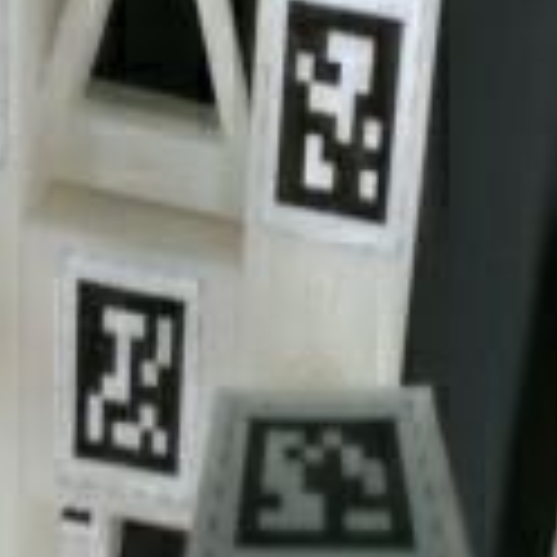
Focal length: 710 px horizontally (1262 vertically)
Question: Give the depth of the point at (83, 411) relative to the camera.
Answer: 5.4 inches.

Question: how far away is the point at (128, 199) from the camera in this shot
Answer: 5.5 inches.

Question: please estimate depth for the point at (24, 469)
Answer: 5.5 inches.

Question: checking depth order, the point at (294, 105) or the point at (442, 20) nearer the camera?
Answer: The point at (294, 105).

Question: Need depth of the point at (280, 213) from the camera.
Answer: 5.2 inches.

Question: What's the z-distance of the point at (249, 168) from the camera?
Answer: 5.1 inches.

